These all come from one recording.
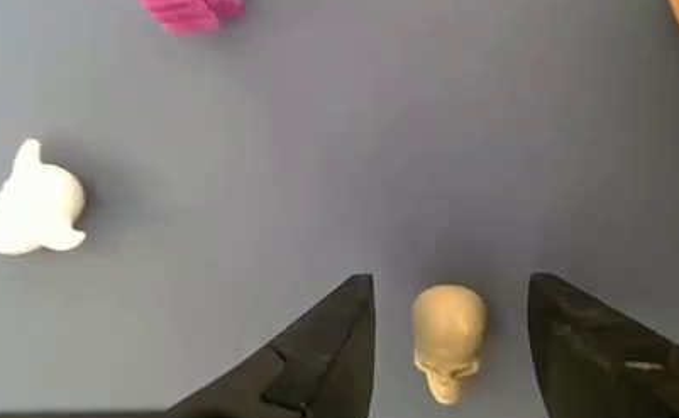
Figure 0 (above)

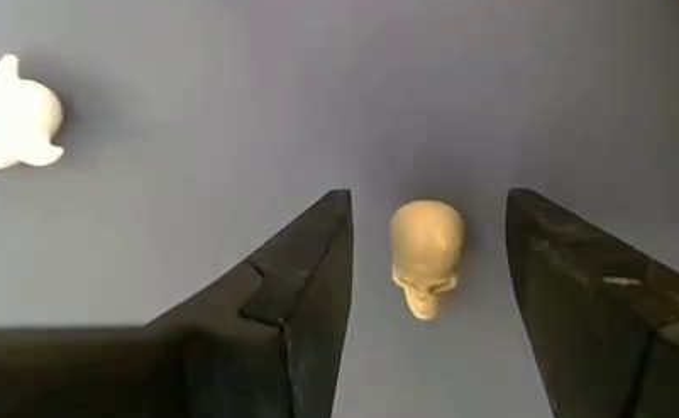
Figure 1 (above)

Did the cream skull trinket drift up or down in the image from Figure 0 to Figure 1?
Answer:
up
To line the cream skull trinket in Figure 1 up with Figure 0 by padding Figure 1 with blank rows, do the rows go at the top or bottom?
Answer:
top
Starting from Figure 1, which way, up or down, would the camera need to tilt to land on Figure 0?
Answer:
up
